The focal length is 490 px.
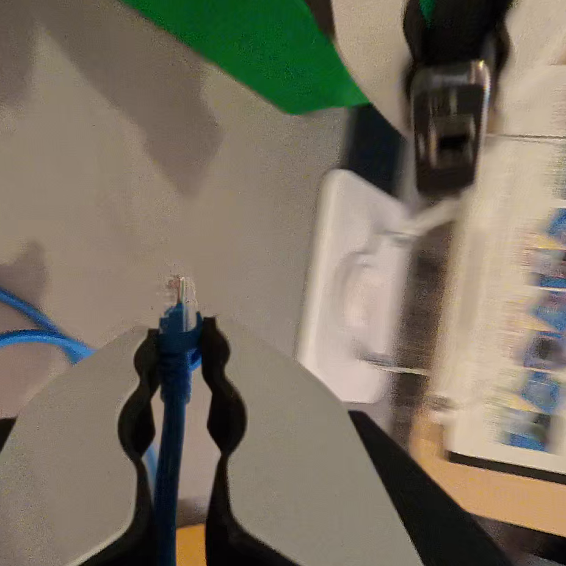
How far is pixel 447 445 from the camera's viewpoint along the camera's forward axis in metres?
0.381

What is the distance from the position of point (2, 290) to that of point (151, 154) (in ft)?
0.463

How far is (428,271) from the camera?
68.1 cm

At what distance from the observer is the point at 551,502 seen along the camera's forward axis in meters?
0.365

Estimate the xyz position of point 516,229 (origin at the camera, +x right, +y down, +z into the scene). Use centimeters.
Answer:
(15.9, -3.1, 40.1)

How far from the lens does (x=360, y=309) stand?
1.777ft

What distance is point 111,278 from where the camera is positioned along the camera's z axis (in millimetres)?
315

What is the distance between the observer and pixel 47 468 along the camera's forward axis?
0.073 metres

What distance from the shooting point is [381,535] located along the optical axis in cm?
7.1

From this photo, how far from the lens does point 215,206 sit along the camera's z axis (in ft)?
1.283

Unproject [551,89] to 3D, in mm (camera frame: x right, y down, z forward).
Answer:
(179, -128, 416)

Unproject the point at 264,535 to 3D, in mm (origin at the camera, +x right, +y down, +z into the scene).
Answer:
(-3, 37, 68)

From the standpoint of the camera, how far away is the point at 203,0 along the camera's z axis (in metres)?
0.314
